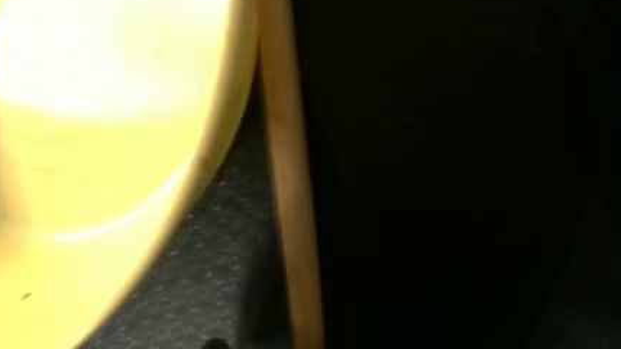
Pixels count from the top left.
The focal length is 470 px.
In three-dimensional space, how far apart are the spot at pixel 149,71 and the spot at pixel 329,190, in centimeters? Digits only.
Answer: 4.5
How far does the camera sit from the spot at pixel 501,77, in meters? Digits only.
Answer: 0.091
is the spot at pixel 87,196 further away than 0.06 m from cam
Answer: Yes
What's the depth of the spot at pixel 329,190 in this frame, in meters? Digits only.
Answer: 0.097
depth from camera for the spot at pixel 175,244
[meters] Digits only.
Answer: 0.105
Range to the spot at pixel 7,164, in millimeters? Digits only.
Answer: 106
